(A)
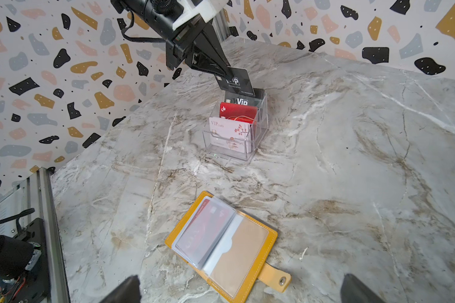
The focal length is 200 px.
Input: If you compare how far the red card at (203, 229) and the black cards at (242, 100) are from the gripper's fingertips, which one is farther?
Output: black cards
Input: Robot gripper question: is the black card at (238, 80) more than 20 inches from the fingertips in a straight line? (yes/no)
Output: No.
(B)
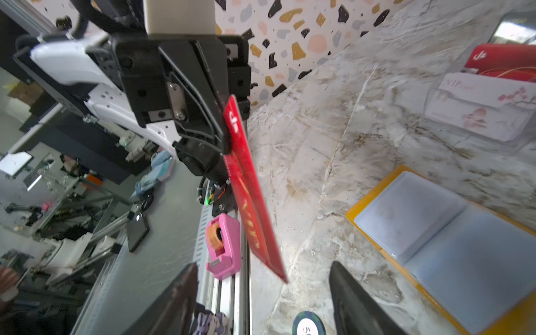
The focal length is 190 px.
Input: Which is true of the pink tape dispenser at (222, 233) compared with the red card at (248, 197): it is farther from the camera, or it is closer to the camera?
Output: farther
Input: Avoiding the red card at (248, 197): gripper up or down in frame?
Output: down
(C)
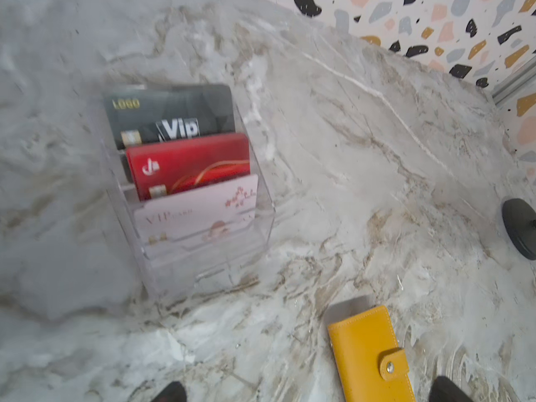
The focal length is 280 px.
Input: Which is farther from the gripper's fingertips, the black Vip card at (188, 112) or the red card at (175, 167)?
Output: black Vip card
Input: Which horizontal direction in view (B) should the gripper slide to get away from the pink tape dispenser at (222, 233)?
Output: right
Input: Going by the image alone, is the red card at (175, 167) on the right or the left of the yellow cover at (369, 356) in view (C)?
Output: left
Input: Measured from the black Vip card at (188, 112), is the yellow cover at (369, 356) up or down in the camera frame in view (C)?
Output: down
